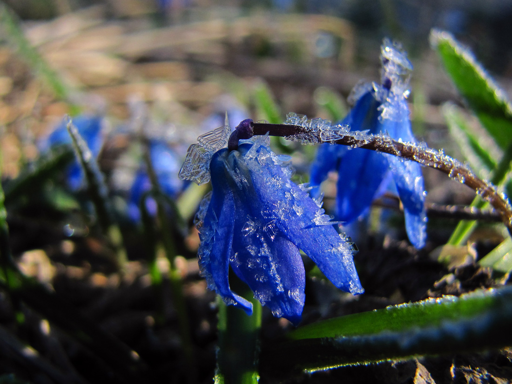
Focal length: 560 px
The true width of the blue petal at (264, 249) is 0.5 cm.
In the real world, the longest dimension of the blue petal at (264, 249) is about 1.4 cm.
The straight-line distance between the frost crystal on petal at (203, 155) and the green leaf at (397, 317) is 2.0 cm.
